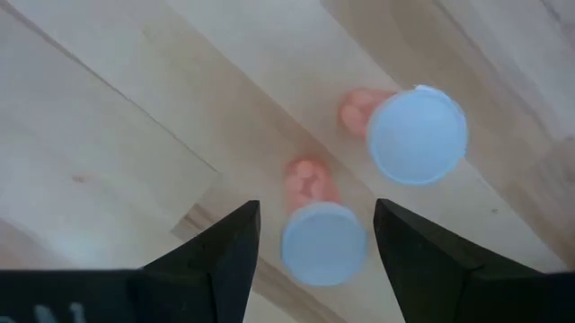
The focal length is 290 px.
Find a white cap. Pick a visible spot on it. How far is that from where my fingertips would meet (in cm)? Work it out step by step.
Where the fingertips would meet: pixel (320, 212), depth ~ 10.9 cm
White cap: pixel (324, 238), depth ~ 8.8 cm
Forward = object depth - fingertip depth = 8.8 - 10.9 = -2.1 cm
Right of the fingertips ~ -0.1 cm
Down from the fingertips ~ 0.4 cm
Straight-line distance = sqrt(forward**2 + right**2 + down**2) = sqrt((-2.1)**2 + (-0.1)**2 + 0.4**2) = 2.1 cm
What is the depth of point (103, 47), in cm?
12.6
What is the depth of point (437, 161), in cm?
8.2
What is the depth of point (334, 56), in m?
0.130
